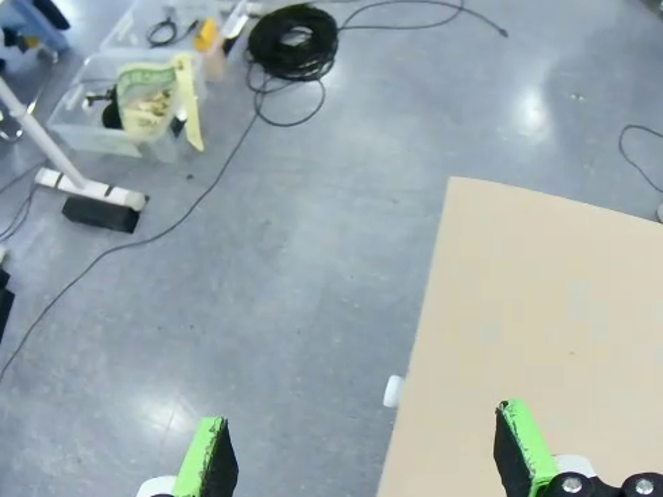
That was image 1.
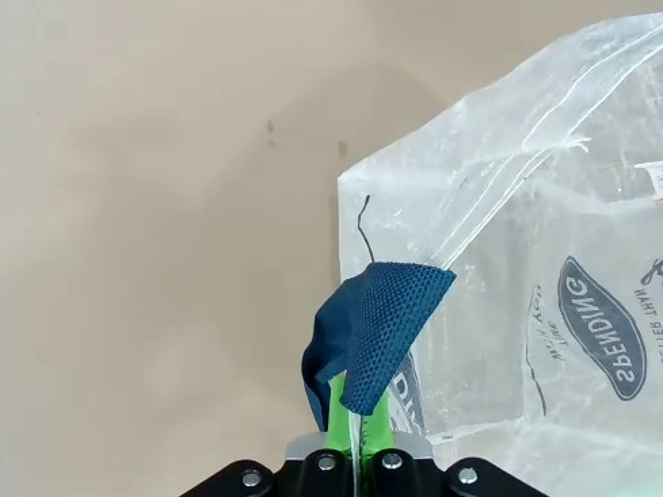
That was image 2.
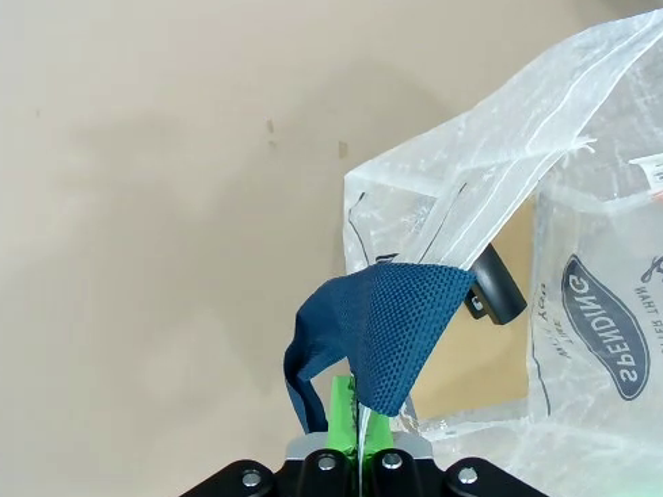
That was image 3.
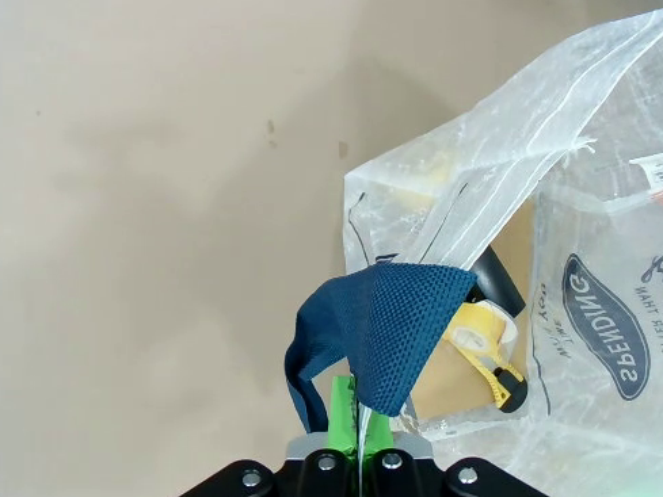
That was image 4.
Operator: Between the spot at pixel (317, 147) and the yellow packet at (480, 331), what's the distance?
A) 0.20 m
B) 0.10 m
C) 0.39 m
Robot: A
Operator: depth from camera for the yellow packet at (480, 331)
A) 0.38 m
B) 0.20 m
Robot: A
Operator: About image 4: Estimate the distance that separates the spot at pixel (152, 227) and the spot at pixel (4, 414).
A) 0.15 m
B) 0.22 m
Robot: B
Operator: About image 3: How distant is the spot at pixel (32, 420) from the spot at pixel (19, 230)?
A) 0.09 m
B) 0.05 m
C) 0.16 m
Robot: C
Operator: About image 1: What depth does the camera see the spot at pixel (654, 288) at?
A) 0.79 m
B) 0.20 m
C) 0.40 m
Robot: C
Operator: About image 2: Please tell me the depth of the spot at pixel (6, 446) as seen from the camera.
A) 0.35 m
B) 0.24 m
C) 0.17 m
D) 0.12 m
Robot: A
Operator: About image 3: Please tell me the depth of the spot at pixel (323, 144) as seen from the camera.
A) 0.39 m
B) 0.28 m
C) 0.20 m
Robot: A
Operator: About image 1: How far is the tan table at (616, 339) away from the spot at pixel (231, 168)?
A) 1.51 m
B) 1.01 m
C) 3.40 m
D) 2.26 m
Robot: A
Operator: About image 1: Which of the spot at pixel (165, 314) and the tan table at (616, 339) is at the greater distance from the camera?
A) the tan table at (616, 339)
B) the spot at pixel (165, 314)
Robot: B
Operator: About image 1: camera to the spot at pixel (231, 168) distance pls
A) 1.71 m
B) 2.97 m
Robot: A
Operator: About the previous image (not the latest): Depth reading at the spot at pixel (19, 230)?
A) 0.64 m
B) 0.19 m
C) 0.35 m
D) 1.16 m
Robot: C
